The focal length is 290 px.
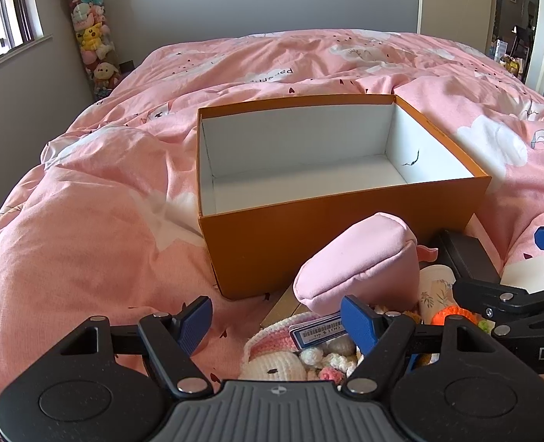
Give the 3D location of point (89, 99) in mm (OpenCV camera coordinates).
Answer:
(-1398, -943, 1753)

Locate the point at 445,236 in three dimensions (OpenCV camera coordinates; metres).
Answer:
(0.188, 0.015, 0.275)

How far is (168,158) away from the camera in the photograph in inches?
15.80

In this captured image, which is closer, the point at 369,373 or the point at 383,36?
the point at 369,373

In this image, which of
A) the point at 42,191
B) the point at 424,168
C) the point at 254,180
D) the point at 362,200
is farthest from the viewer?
the point at 254,180

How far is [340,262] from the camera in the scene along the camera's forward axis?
0.19m

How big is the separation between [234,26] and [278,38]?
129.7 centimetres

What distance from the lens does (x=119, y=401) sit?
0.156ft

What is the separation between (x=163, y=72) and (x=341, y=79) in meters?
0.67

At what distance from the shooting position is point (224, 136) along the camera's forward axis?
389 millimetres

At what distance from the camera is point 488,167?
0.30 m

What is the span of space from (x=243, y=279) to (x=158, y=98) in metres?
0.59

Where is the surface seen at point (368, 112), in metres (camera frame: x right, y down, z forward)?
(0.146, -0.166, 0.401)

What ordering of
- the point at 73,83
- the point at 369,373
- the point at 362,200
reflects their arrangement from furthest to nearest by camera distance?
the point at 73,83
the point at 362,200
the point at 369,373

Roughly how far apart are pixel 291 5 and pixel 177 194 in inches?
79.19

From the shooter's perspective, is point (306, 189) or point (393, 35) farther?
point (393, 35)

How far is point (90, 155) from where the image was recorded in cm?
36.6

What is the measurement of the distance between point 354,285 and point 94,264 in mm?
232

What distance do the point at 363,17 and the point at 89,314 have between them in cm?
236.9

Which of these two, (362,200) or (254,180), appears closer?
(362,200)

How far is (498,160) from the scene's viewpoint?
0.29 m

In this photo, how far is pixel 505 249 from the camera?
0.974ft

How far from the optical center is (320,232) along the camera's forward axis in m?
0.24
